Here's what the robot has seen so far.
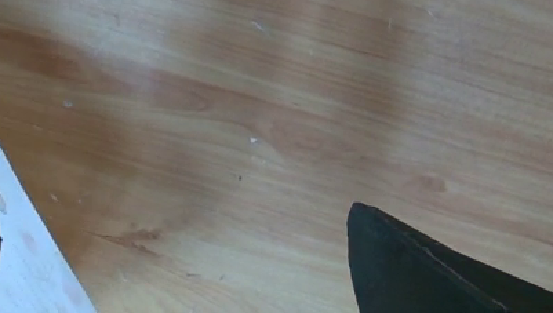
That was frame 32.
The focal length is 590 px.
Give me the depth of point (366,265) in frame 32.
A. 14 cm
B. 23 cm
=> A
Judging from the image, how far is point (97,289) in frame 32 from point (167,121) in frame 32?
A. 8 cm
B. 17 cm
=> A
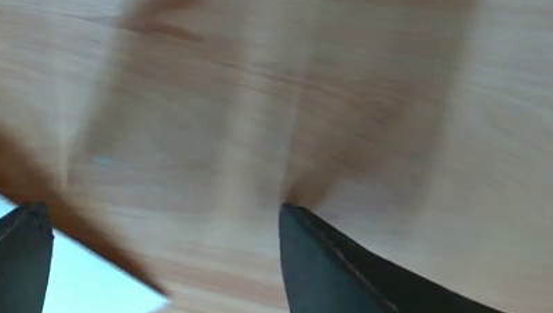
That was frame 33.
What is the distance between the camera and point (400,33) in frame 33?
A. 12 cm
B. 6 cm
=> A
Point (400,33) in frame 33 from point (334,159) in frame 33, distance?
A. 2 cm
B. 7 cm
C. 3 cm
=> C
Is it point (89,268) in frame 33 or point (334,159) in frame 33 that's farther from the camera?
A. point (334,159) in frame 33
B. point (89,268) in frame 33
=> B
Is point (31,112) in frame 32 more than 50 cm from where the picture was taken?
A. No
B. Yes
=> A
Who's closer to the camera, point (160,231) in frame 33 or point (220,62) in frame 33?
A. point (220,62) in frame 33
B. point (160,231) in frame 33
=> A
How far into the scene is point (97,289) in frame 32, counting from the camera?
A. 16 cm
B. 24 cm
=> B
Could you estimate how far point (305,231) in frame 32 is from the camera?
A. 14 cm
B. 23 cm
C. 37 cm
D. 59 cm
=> B
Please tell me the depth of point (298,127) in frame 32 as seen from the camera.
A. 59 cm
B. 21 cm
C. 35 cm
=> B
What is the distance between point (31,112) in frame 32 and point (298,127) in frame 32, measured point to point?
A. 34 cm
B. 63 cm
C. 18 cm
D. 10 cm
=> D
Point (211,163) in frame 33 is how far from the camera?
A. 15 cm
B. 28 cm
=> A
